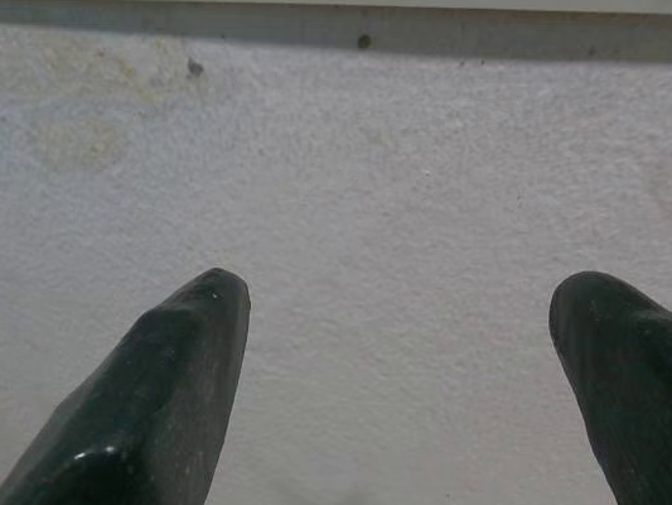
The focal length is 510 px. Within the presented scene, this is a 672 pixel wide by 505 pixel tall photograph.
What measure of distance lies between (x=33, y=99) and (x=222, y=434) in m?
0.150

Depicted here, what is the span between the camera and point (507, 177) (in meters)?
0.152

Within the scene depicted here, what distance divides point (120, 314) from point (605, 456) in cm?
19.7

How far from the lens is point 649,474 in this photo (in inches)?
2.65

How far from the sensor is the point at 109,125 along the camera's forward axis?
17.5 cm

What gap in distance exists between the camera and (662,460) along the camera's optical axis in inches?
2.53

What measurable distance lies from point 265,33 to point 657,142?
0.372ft

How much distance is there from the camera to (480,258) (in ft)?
0.551

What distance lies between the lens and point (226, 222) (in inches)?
7.26

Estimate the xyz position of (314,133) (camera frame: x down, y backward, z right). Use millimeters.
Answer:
(-37, -159, -7)

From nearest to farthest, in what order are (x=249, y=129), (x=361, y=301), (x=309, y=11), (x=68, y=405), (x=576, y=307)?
(x=68, y=405), (x=576, y=307), (x=309, y=11), (x=249, y=129), (x=361, y=301)

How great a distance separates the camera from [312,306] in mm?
195

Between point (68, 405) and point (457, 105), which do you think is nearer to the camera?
point (68, 405)

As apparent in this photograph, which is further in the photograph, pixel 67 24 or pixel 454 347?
pixel 454 347

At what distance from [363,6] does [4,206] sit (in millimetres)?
160

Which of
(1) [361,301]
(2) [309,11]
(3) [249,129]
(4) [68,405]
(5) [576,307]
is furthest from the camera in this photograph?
(1) [361,301]

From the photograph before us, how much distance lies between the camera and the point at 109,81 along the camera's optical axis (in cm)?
16.7

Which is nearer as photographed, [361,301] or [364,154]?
[364,154]

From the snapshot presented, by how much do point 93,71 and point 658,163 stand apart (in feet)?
0.567

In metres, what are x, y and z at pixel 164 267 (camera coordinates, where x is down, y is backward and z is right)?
(0.006, -0.202, -0.067)

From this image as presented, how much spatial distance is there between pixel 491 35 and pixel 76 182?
0.150 metres

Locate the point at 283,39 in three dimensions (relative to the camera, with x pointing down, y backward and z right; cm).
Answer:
(-6.0, -14.7, -1.5)

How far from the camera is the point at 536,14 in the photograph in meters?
0.128
